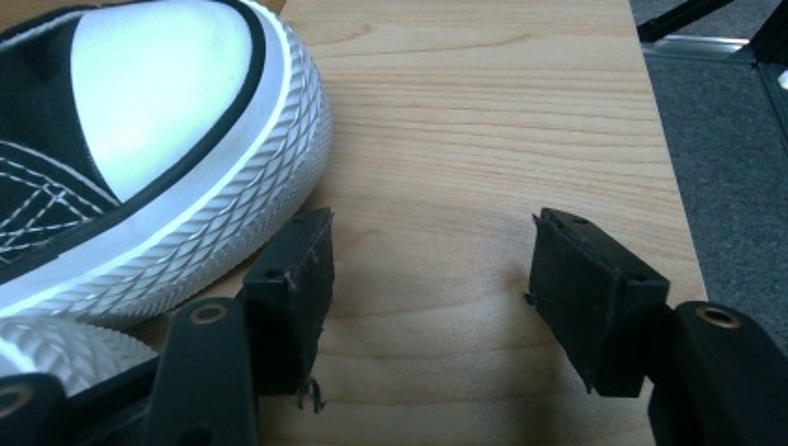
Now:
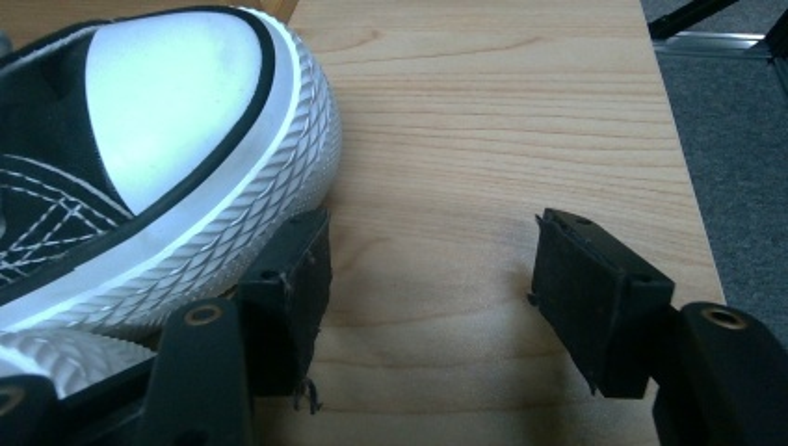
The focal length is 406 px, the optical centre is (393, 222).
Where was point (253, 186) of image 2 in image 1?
[242, 175]
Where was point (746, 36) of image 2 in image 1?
[731, 40]
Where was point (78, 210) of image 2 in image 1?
[63, 197]
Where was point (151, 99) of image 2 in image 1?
[139, 85]
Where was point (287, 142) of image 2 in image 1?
[277, 131]
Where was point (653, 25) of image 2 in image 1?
[642, 27]
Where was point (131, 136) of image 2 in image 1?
[118, 122]
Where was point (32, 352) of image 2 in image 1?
[14, 337]
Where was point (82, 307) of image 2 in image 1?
[66, 295]
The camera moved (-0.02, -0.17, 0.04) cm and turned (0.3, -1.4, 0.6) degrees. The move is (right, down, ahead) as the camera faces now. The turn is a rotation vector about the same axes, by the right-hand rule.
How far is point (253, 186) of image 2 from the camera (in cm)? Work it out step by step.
In image 1: (242, 175)
Lens distortion: small
Without the rotation = (242, 175) rotated by (-0.3, 1.4, -0.6) degrees = (253, 179)
Parallax in y = 179 - 186 = -7 px, too small to triangulate
Depth by eye: about 8.7 cm
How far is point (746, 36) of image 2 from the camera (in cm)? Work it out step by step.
In image 1: (731, 40)
Lens distortion: small
Without the rotation = (731, 40) rotated by (-0.3, 1.4, -0.6) degrees = (745, 35)
Parallax in x = 745 - 746 = -1 px, too small to triangulate
Depth by eye: about 95.1 cm
